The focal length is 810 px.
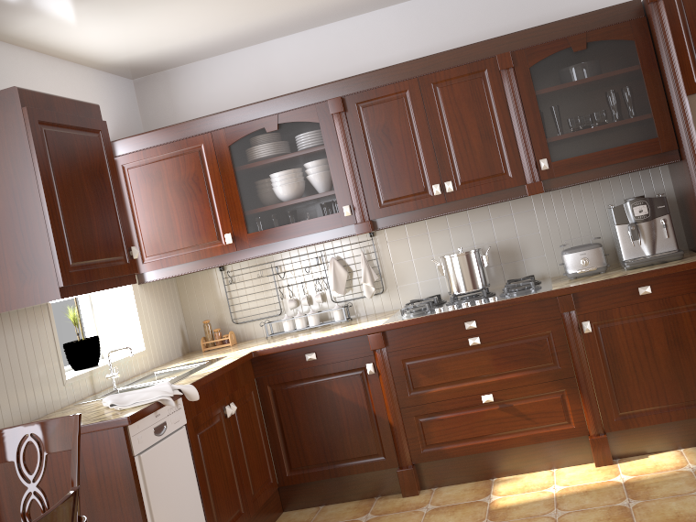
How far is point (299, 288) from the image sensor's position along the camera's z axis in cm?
459

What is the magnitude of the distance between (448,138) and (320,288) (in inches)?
46.0

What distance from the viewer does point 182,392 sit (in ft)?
10.7

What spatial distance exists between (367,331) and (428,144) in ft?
3.12

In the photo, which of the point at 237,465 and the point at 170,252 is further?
the point at 170,252

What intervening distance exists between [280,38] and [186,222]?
46.9 inches

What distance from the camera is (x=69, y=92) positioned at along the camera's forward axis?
404cm

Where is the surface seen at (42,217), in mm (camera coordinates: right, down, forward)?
(-1082, -156, 2894)

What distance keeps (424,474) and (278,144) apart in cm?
176

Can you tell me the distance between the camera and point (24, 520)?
222 cm

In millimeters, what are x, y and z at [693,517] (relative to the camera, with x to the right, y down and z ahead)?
(1230, 911, 2925)

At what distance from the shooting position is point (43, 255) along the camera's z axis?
114 inches

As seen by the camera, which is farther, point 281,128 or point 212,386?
point 281,128

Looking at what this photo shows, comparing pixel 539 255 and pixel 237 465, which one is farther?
pixel 539 255

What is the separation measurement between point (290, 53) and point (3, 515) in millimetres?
2722

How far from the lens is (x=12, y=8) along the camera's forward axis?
3.23 m

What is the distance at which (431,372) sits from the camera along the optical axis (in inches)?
152

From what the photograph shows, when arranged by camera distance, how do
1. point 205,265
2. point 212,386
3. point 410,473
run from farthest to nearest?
point 205,265 → point 410,473 → point 212,386

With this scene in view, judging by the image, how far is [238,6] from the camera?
150 inches

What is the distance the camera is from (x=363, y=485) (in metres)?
4.00

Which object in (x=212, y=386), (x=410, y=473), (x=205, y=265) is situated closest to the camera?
(x=212, y=386)

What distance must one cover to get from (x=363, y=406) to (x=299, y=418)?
33 centimetres

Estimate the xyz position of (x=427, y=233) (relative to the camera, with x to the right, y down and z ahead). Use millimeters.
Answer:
(432, -153, 4402)
